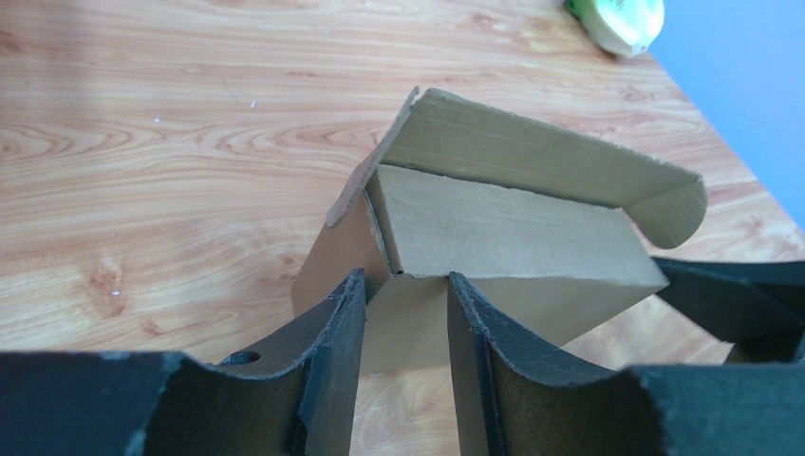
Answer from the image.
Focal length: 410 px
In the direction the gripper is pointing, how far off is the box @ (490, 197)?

47 mm

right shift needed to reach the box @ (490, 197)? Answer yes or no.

yes

